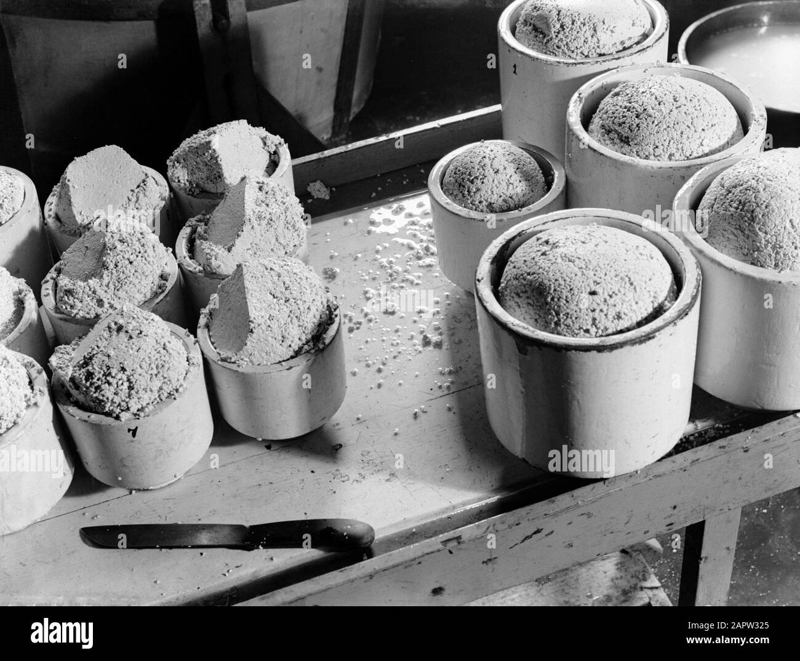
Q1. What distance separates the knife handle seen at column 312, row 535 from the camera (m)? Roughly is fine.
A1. 1.30

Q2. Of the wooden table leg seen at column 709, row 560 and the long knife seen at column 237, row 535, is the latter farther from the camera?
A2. No

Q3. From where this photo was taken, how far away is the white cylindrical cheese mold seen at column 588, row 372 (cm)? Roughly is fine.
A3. 124

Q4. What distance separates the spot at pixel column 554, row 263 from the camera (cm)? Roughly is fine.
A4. 128

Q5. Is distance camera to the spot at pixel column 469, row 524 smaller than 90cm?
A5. No

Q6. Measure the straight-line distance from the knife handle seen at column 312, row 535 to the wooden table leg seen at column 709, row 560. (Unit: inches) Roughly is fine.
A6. 19

